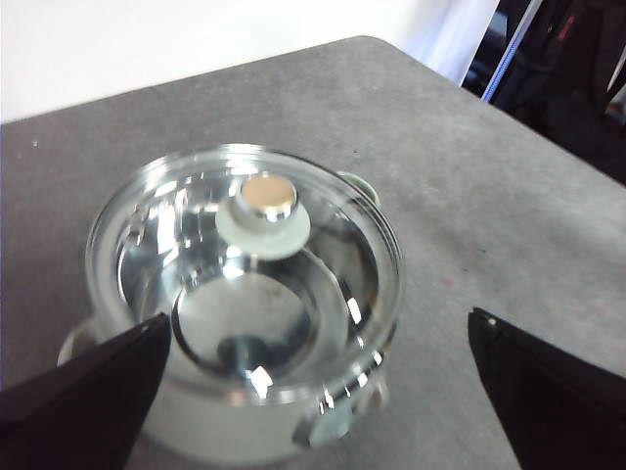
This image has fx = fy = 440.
(1) how far to the lid from the fingertips
Write numbers in words.
Solution: thirty-three centimetres
